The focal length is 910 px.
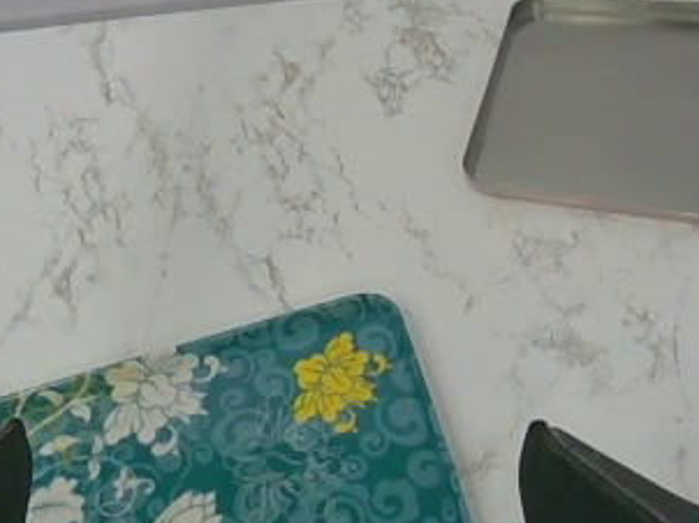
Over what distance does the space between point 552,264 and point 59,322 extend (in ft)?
1.056

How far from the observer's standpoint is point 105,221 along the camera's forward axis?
2.105 feet

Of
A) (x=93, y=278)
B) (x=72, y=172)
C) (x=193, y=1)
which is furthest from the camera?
(x=193, y=1)

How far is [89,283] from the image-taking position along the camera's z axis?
0.611 m

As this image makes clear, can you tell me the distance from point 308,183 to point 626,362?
0.796ft

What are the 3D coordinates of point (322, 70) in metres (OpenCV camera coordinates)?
(-0.022, -0.143, 0.694)

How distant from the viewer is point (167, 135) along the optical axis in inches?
26.85

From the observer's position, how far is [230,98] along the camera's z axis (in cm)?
69.4

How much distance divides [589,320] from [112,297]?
30.5cm

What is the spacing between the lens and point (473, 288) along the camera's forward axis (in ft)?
1.838

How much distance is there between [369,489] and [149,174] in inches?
11.78

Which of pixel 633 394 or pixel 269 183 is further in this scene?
pixel 269 183

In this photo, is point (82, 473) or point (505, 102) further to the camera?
point (505, 102)

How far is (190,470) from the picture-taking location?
0.512m

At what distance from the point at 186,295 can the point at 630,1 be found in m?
0.380

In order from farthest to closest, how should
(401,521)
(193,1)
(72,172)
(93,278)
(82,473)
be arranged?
(193,1), (72,172), (93,278), (82,473), (401,521)

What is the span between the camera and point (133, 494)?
50.8 centimetres

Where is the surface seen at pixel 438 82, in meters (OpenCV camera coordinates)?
(0.063, -0.128, 0.668)

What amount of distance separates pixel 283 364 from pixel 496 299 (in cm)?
13.4

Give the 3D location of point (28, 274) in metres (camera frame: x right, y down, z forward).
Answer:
(-0.227, 0.009, 0.624)

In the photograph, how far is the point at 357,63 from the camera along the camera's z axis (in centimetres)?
69.3

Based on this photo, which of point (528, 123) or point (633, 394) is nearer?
point (633, 394)

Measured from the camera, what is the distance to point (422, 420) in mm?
509
